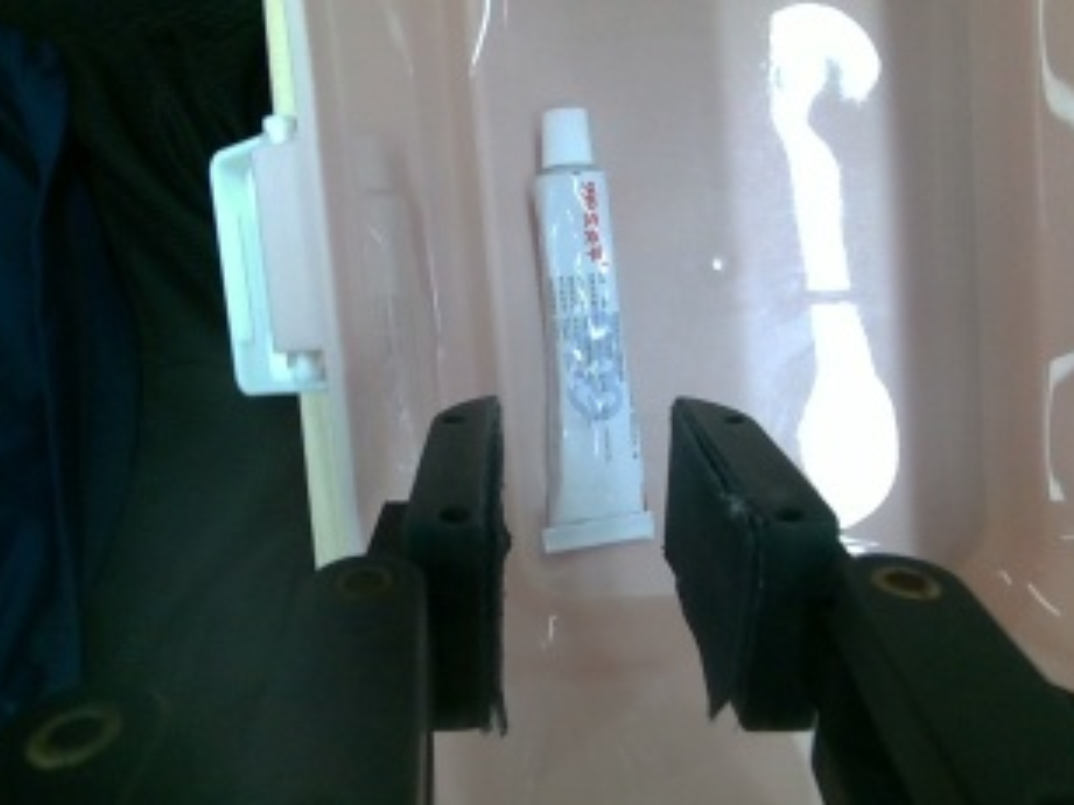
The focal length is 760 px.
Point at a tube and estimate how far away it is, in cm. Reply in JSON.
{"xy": [589, 358], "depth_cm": 22.7}
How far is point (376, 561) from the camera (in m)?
0.074
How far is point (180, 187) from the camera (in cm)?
32.2
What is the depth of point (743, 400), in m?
0.232
